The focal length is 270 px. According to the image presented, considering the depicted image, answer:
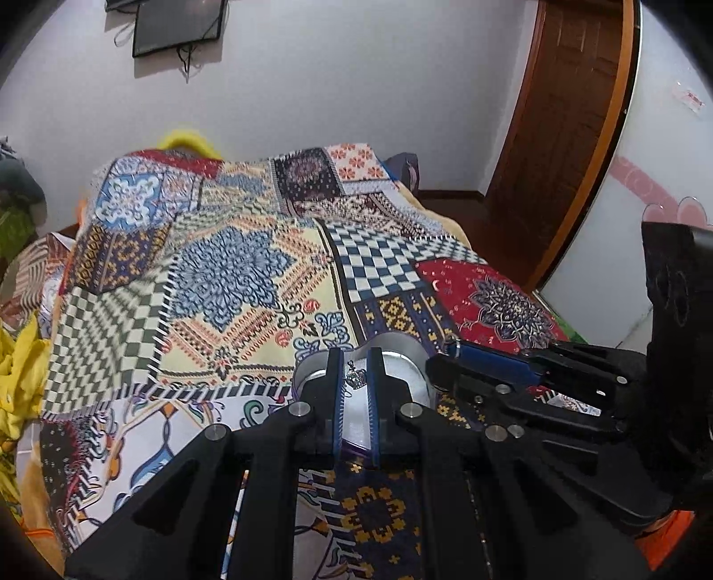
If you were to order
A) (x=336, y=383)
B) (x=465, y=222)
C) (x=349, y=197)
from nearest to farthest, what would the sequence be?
(x=336, y=383), (x=349, y=197), (x=465, y=222)

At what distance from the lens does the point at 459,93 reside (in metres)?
1.312

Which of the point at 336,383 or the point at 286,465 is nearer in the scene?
the point at 286,465

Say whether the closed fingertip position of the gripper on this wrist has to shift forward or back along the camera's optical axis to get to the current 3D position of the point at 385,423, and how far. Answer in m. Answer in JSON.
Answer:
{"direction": "back", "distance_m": 0.057}

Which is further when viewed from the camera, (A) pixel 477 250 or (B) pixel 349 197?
(A) pixel 477 250

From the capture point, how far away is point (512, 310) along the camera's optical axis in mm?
270

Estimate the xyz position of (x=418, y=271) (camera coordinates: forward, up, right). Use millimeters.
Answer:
(309, 19, 69)

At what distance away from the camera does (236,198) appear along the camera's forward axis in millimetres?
430

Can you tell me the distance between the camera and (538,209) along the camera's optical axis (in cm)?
150.9

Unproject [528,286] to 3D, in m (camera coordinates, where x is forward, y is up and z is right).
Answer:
(1.135, 0.008, 0.820)

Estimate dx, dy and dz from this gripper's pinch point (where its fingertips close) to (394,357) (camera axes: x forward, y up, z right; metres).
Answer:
(0.066, -0.017, 0.027)

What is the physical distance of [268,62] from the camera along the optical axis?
0.859 metres

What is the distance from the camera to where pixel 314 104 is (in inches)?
43.30

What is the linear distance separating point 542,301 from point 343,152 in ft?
3.548

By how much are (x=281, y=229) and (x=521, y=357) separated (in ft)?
0.907

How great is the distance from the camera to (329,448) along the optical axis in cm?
6.7

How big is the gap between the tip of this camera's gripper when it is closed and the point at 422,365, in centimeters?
7.8

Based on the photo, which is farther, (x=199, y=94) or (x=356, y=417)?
(x=199, y=94)

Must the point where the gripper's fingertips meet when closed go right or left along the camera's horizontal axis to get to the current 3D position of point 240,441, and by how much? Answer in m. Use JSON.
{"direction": "left", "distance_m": 0.033}

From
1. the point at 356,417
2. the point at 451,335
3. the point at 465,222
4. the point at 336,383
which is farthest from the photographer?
the point at 465,222

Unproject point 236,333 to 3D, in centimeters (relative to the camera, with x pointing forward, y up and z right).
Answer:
(20.4, -3.6, -9.7)

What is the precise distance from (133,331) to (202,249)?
0.392 ft

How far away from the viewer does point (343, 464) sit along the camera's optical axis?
0.155m

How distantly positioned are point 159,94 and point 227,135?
0.419m

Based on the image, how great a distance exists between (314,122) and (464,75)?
1.001m

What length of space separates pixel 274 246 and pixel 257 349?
119 millimetres

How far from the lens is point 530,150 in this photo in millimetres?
1439
